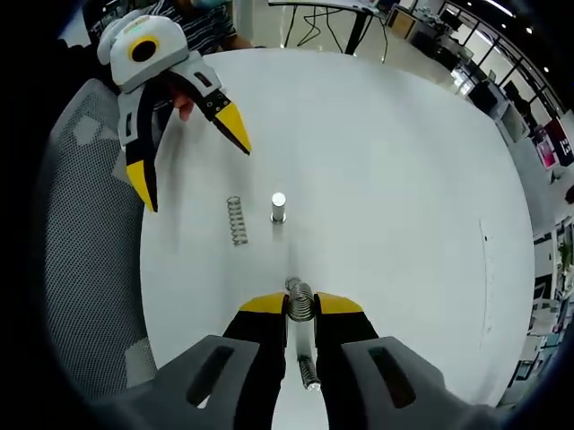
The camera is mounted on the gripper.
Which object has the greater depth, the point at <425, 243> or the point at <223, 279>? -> the point at <425, 243>
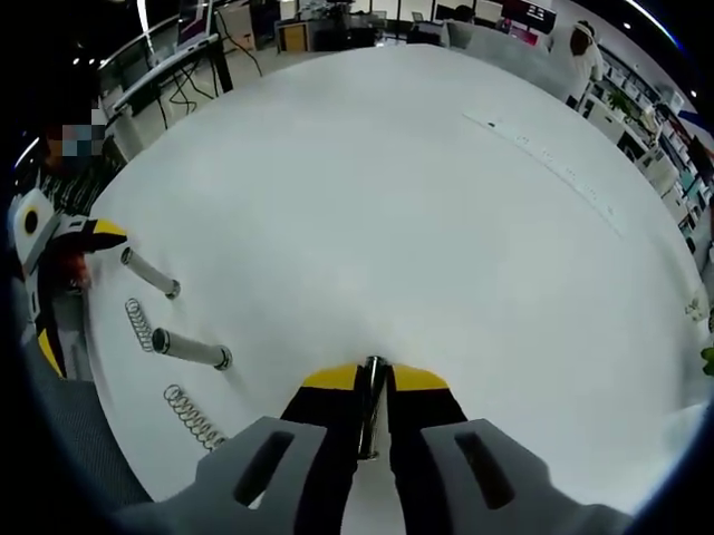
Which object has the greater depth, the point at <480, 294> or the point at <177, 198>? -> the point at <177, 198>
